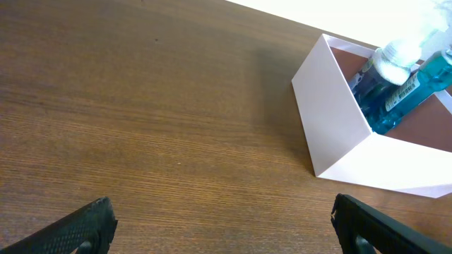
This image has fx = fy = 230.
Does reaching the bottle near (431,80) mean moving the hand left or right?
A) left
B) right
B
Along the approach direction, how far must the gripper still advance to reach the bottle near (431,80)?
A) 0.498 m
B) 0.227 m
B
